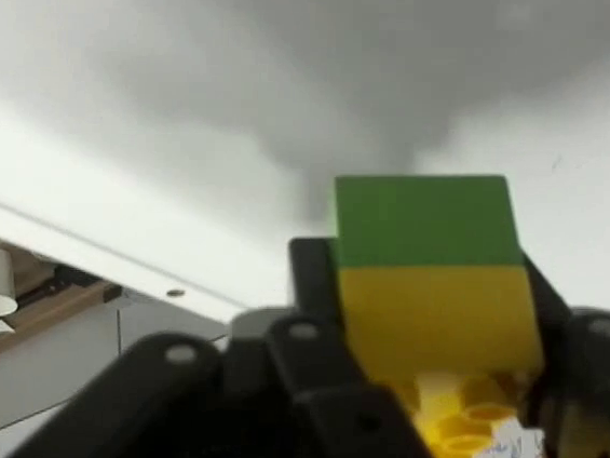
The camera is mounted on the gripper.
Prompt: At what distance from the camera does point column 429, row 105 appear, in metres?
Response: That's 0.195 m.

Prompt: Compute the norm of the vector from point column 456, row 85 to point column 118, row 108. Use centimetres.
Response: I get 7.9 cm.

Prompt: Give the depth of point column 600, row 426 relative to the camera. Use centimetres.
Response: Depth: 10.9 cm.

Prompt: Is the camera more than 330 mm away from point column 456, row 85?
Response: No.

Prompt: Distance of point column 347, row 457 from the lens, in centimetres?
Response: About 8.8 cm.

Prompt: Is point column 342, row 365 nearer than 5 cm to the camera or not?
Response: No.

